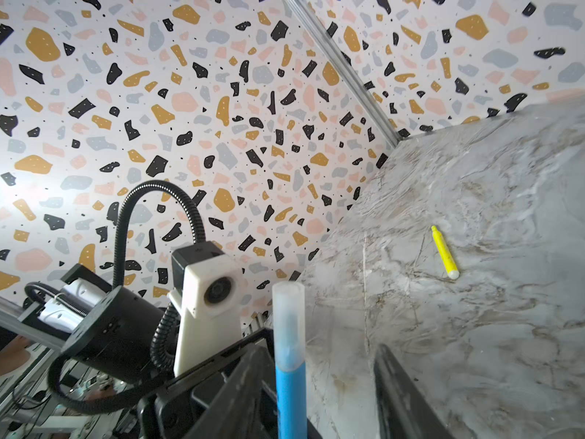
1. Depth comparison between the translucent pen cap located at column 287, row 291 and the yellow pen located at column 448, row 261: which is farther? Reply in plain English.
The yellow pen sits farther back.
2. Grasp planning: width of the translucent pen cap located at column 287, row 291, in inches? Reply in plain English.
0.6 inches or so.
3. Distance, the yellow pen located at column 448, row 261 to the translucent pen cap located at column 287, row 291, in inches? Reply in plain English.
Just about 14.0 inches.
